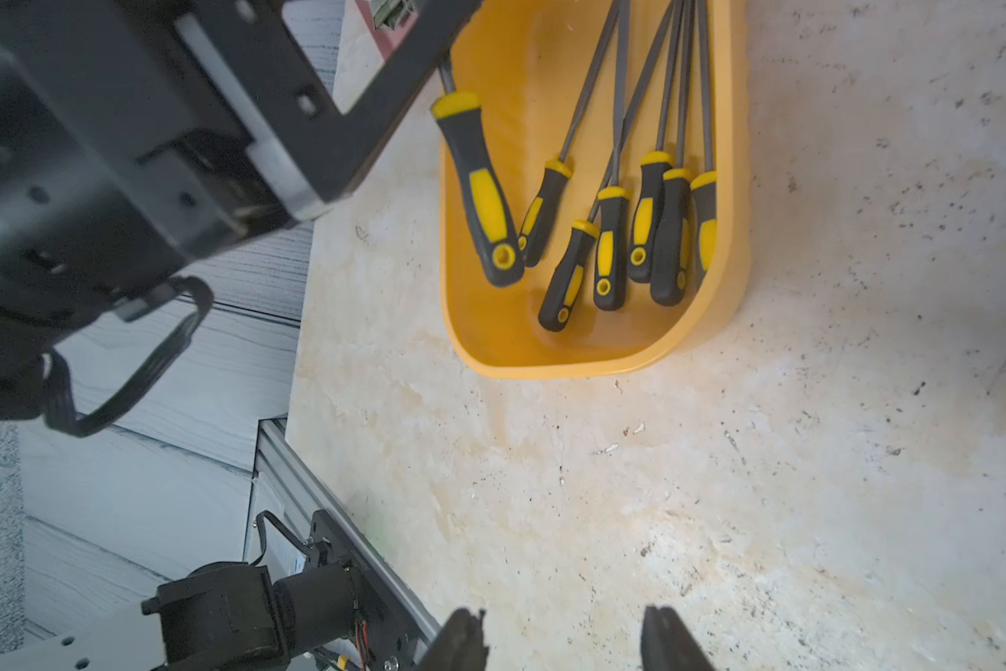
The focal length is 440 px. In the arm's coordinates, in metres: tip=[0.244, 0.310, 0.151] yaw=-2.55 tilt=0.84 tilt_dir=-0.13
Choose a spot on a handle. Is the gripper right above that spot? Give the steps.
Handle: at (497, 242)
Where the gripper would land: (763, 489)
Offset right in the image ≈ -0.055 m
Offset up in the image ≈ 0.091 m
Image right, in the arm's axes = (cos(yaw), sin(yaw)) = (cos(-2.55), sin(-2.55)) = (-0.830, -0.558)
Image up, in the arm's axes = (-sin(yaw), cos(yaw)) = (0.558, -0.830)
Move = offset right × image right + offset up × image up = -0.055 × (-0.830, -0.558) + 0.091 × (0.558, -0.830) = (0.096, -0.045) m
Goal = tip + move = (0.244, 0.310) + (0.096, -0.045) = (0.340, 0.265) m
Distance to move = √(0.096² + (-0.045)²) = 0.106 m
Lined up (within 0.02 m)? 0.106 ≥ 0.02, so no
